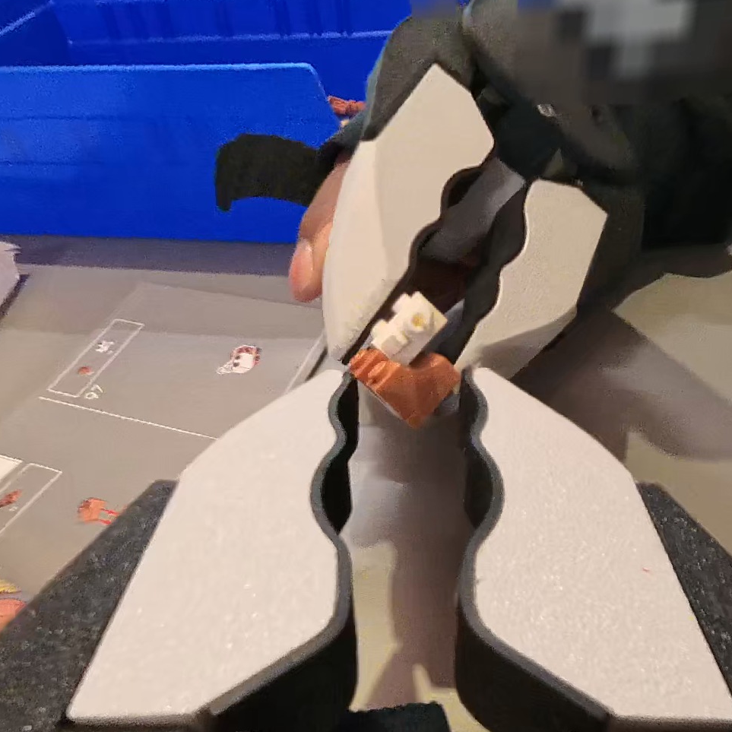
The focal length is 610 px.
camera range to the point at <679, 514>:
3 inches
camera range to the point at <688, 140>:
12 inches
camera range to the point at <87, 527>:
10 inches
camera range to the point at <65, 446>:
11 inches
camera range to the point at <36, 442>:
11 inches
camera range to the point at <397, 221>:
6 inches
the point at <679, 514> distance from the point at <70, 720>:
3 inches
